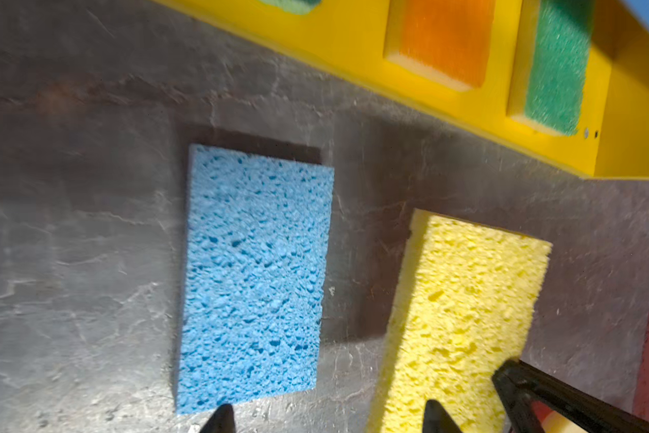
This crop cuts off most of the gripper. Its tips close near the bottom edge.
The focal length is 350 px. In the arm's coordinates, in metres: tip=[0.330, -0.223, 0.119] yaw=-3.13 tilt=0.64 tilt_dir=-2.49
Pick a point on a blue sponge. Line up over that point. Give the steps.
Blue sponge: at (254, 280)
Spot straight below the gripper: (228, 316)
Gap right in the image ≈ 0.014 m
Gap up in the image ≈ 0.015 m
Image right, in the arm's axes = (cos(yaw), sin(yaw)) = (cos(-3.13), sin(-3.13)) = (-1.000, -0.012)
Image up, in the arm's axes = (-sin(yaw), cos(yaw)) = (0.012, -1.000)
Move = gap right × image right + gap up × image up = 0.014 × (-1.000, -0.012) + 0.015 × (0.012, -1.000) = (-0.014, -0.015) m
Target = tip + move = (0.330, -0.223) + (-0.014, -0.015) = (0.316, -0.238) m
Length of the move = √((-0.014)² + (-0.015)²) = 0.021 m
Lined up before the move (within 0.02 m)? 0.021 ≥ 0.02, so no
